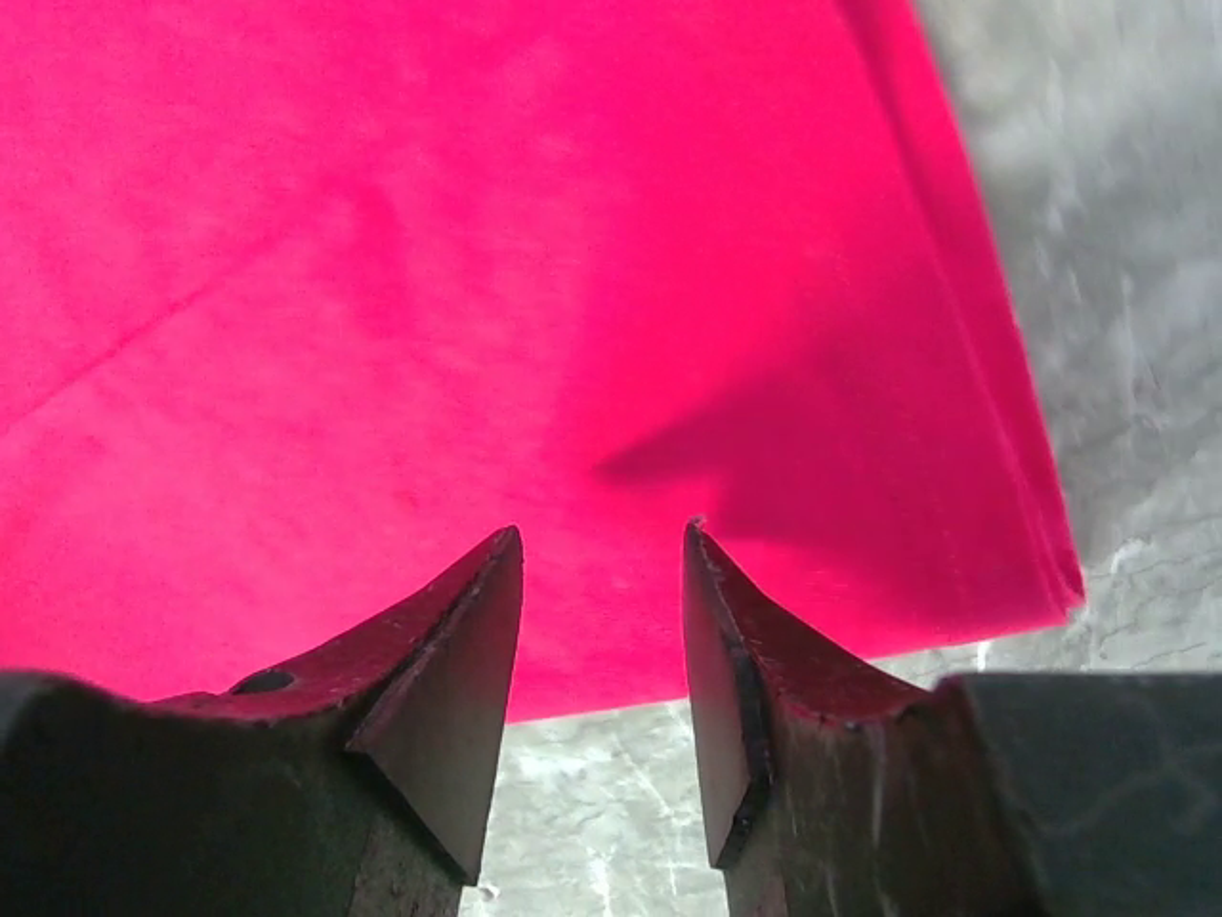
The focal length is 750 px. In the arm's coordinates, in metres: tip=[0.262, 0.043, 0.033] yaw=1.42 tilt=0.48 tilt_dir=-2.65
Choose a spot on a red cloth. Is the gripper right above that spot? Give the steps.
Red cloth: at (375, 285)
Spot straight below the gripper: (632, 494)
Error right in the image ≈ -0.056 m
Error up in the image ≈ 0.043 m
Image right, in the arm's axes = (cos(yaw), sin(yaw)) = (cos(1.42), sin(1.42)) = (0.150, 0.989)
Image up, in the arm's axes = (-sin(yaw), cos(yaw)) = (-0.989, 0.150)
Move = error right × image right + error up × image up = -0.056 × (0.150, 0.989) + 0.043 × (-0.989, 0.150) = (-0.051, -0.049) m
New position = tip + move = (0.262, 0.043) + (-0.051, -0.049) = (0.211, -0.006) m
Length of the move = √((-0.051)² + (-0.049)²) = 0.071 m
Lined up (within 0.02 m)? 0.071 ≥ 0.02, so no
